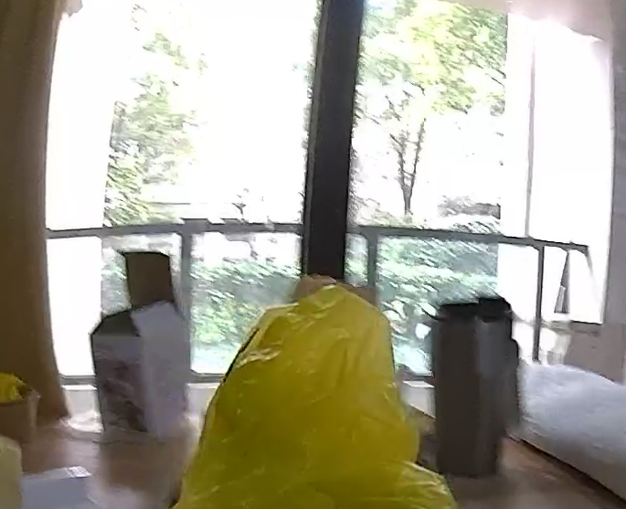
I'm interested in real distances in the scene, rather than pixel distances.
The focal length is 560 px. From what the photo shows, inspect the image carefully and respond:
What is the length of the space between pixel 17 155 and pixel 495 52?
2125mm

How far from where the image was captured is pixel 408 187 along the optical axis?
7.671ft

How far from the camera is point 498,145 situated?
92.21 inches

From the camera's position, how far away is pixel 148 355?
649 mm

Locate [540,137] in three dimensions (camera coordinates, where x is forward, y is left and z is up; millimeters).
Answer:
(2350, -981, 565)

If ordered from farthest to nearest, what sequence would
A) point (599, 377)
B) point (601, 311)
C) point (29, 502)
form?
1. point (601, 311)
2. point (599, 377)
3. point (29, 502)

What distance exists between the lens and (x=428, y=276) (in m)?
2.376

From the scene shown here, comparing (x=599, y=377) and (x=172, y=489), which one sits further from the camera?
(x=599, y=377)

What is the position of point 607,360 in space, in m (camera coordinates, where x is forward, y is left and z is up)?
(2.213, -1.300, -0.434)

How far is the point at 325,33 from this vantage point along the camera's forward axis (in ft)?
2.746

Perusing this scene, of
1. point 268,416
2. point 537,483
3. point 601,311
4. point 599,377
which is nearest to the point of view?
point 268,416

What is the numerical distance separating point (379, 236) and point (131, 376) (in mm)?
1781

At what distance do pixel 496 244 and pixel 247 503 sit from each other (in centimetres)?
240.4

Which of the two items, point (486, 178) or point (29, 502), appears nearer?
point (29, 502)

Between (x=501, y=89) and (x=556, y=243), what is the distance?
2.479ft

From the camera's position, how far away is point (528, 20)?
90.19 inches

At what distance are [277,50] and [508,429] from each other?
57.32 inches

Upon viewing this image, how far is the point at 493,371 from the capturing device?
48.7cm

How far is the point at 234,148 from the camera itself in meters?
1.698

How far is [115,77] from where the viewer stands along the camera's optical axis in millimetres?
1630

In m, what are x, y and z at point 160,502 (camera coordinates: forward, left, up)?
(0.446, 0.142, -0.206)

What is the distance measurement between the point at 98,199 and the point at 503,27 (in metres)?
1.795

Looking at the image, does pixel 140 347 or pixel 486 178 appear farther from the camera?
pixel 486 178
